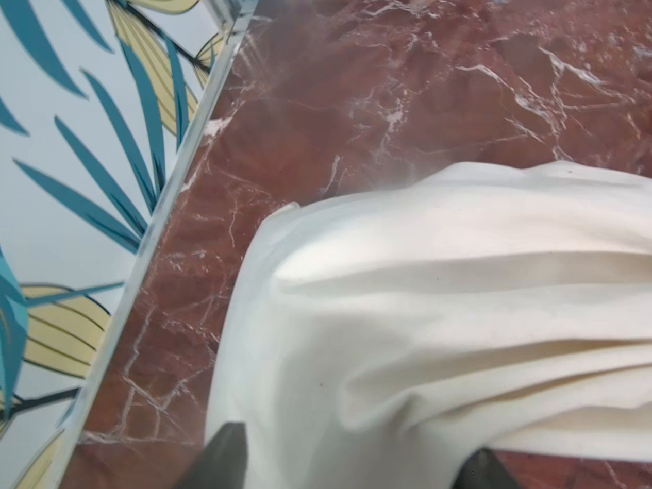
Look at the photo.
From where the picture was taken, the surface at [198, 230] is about 12.3 inches away.
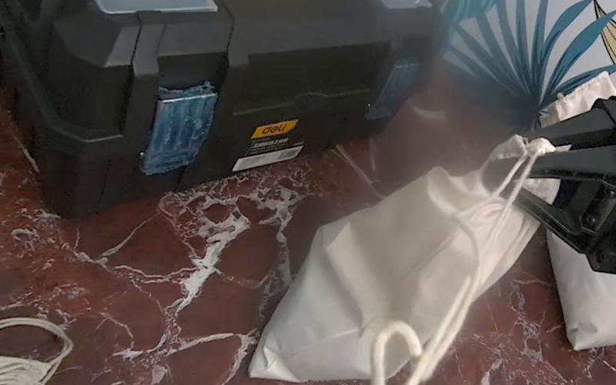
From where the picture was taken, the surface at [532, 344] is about 23.0 inches away.
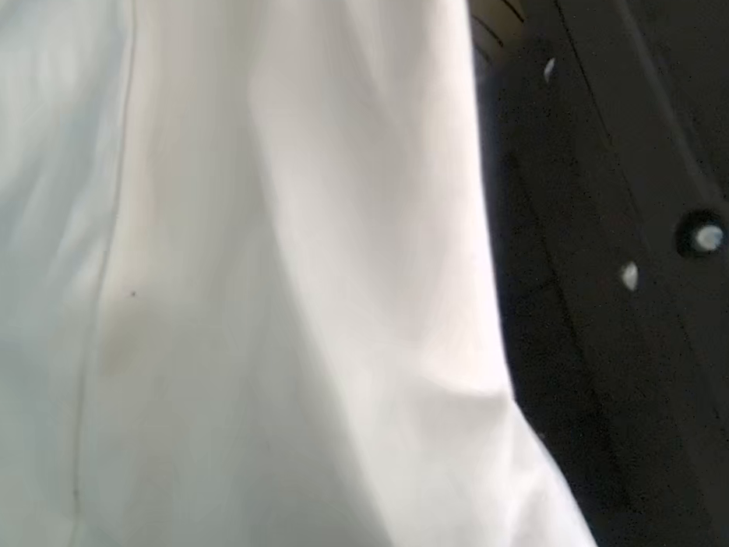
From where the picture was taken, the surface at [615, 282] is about 5.7 inches away.
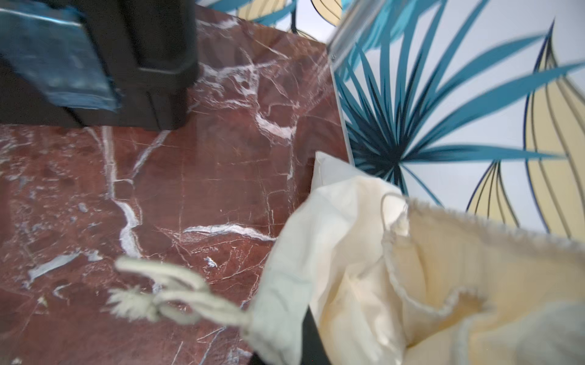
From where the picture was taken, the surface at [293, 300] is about 3.2 inches away.
